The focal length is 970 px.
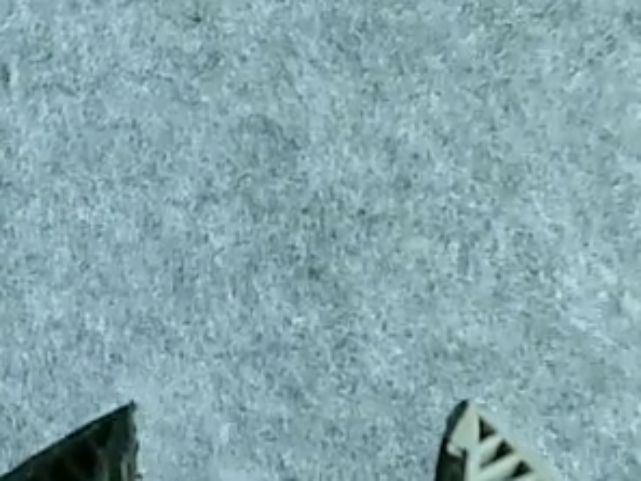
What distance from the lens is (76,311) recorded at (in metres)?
0.198

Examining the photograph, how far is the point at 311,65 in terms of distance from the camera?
0.701 ft

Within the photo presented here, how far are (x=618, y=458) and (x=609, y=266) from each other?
3.8cm

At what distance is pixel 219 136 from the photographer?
0.209 m

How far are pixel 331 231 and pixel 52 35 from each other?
0.245 ft

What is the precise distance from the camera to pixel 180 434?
0.637 ft

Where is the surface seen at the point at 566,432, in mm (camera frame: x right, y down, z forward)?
(48, 38, 200)

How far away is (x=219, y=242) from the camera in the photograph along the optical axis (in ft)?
0.668

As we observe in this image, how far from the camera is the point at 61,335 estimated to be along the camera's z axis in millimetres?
197

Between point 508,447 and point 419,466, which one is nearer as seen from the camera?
point 508,447

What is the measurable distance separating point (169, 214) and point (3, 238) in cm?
3.6

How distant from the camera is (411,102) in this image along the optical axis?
0.213m

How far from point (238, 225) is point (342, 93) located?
0.036 meters

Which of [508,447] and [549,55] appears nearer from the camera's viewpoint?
[508,447]

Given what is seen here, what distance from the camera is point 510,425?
0.654 feet

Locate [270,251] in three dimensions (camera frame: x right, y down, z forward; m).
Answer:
(-0.010, 0.002, 0.204)

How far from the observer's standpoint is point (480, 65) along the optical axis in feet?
0.709

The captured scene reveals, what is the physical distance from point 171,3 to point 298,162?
46 millimetres

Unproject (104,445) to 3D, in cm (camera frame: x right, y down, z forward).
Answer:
(-2.7, 2.5, 11.7)

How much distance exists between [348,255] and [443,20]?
0.182ft
